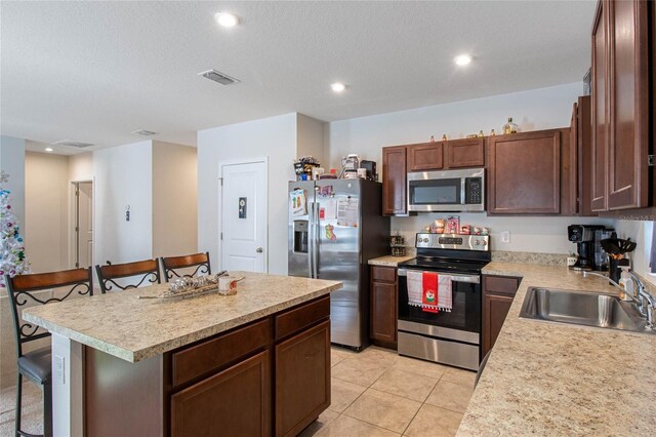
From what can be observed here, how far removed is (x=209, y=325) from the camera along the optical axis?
1.47 m

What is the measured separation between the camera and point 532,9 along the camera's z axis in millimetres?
2115

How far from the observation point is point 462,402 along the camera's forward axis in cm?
261

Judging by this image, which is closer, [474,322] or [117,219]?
[474,322]

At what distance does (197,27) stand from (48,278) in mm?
1774

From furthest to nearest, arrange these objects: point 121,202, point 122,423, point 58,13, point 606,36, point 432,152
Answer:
point 121,202 → point 432,152 → point 58,13 → point 122,423 → point 606,36

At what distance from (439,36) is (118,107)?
3514 millimetres

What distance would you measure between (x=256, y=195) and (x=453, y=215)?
7.84 ft

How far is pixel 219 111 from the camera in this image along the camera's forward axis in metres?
4.13

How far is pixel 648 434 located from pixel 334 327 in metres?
3.12

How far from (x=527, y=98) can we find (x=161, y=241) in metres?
5.41

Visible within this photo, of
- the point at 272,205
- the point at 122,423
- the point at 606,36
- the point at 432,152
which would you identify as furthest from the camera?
the point at 272,205

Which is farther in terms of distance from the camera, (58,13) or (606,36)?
(58,13)

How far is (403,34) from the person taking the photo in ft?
7.86

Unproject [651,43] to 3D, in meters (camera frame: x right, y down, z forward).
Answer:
(0.65, -0.35, 0.71)

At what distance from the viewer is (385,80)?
10.5ft

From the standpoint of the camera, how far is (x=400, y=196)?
3803 millimetres

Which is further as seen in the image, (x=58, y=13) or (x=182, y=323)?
(x=58, y=13)

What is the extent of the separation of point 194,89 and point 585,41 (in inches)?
128

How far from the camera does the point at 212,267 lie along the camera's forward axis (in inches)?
197

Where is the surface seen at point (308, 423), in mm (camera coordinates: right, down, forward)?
(-120, 1226, 2125)

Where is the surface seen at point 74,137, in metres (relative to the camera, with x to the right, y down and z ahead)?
(-3.98, -1.26, 5.55)

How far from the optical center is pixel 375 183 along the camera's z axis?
3.84 meters
